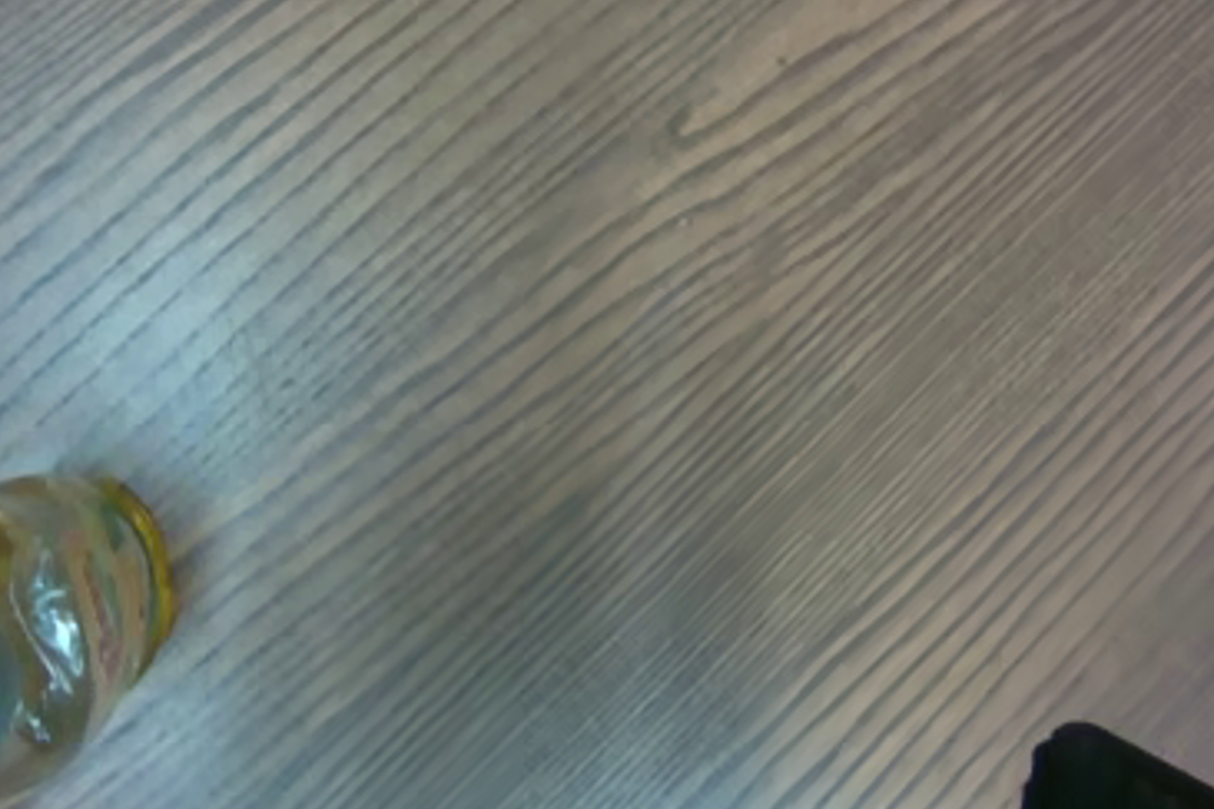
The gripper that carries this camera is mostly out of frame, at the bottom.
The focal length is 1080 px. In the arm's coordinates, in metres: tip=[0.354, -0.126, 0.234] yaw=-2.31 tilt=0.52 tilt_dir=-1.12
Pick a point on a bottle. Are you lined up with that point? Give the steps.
Bottle: at (4, 605)
Going straight down, the gripper lands at: (354, 534)
Error right in the picture: about -0.069 m
Error up in the picture: about 0.000 m
Picture right, in the arm's axes = (cos(yaw), sin(yaw)) = (cos(-2.31), sin(-2.31)) = (-0.674, -0.739)
Picture up, in the arm's axes = (-sin(yaw), cos(yaw)) = (0.739, -0.674)
Move = error right * picture right + error up * picture up = -0.069 * (-0.674, -0.739) + 0.000 * (0.739, -0.674) = (0.047, 0.051) m
Goal = tip + move = (0.354, -0.126) + (0.047, 0.051) = (0.401, -0.075) m
Length of the move = sqrt(0.047^2 + 0.051^2) = 0.069 m
Lined up (within 0.02 m)? 0.069 >= 0.02, so no
